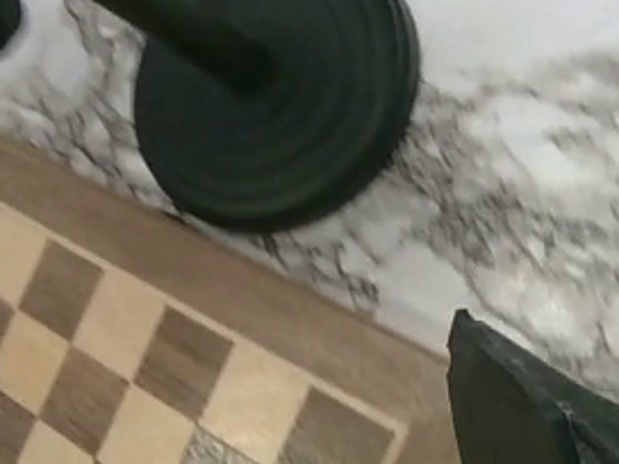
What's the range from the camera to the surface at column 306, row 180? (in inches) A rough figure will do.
That's 12 inches.
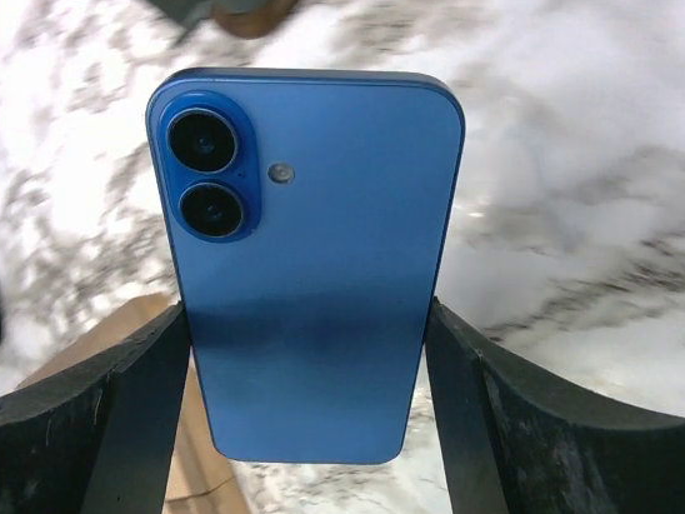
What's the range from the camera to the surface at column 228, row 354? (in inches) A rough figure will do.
That's 6 inches.
